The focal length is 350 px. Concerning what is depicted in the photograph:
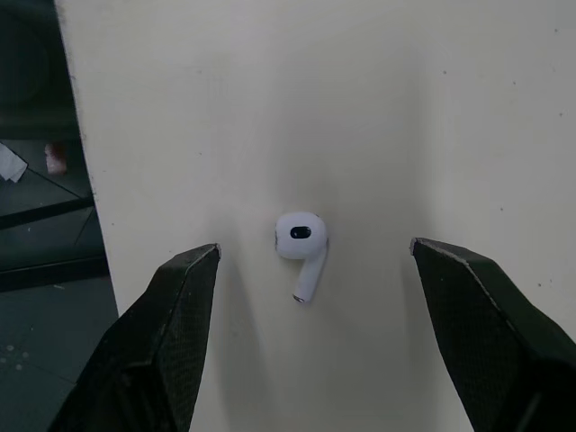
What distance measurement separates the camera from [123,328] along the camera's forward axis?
63 mm

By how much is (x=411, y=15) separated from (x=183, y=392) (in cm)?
12.5

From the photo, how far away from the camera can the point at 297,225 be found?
0.390ft

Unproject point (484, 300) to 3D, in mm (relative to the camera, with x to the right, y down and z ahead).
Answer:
(38, 16, 67)

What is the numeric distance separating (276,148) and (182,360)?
2.88 inches

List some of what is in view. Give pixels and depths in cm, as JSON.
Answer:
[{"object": "loose white earbud", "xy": [300, 238], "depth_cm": 11.9}]

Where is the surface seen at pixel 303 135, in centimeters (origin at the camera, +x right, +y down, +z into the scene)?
(0.6, -2.8, 11.7)

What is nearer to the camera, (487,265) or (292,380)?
(487,265)

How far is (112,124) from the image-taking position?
4.64 inches

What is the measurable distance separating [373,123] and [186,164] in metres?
0.06

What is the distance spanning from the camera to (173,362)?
0.06m

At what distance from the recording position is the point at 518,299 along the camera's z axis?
0.07 metres

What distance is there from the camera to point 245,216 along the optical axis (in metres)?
0.12

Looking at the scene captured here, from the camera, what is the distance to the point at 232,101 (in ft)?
0.38

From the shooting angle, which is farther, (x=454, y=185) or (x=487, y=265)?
(x=454, y=185)

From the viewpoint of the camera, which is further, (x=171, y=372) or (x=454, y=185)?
(x=454, y=185)

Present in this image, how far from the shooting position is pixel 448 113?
11.8cm

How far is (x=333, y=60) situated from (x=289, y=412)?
13.0 cm
